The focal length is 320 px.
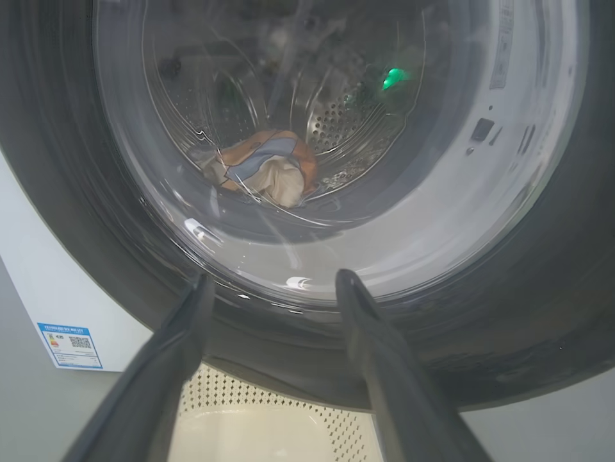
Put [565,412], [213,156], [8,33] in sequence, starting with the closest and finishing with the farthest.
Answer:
[8,33] → [213,156] → [565,412]

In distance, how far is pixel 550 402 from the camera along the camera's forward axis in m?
0.59

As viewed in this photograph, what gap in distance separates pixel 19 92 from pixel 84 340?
33.3 cm

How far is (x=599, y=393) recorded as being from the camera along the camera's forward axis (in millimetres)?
631

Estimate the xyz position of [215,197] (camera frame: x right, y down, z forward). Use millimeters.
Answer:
(-102, -37, 339)

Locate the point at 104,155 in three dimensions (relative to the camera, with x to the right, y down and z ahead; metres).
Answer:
(-0.168, -0.062, 0.243)

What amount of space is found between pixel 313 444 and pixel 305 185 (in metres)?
0.38

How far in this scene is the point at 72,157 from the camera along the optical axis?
230mm

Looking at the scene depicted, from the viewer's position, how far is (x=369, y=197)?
35.8 cm

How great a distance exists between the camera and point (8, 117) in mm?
181

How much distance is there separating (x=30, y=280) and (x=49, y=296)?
0.03 m

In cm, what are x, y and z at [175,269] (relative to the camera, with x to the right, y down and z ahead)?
(-12.7, 3.8, 29.2)

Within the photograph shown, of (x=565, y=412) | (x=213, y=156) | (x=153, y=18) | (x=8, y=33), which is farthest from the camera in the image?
(x=565, y=412)

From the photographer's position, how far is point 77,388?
429mm

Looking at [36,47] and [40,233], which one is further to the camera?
[40,233]

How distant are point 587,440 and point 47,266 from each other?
0.86 meters

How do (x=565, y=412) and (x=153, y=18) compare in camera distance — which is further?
(x=565, y=412)

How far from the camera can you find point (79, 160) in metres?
0.23

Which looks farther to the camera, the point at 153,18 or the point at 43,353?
the point at 43,353

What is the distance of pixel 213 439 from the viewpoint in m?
0.43

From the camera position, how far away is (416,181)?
1.106ft

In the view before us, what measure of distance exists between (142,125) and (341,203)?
22.4cm

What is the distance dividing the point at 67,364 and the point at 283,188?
1.341ft
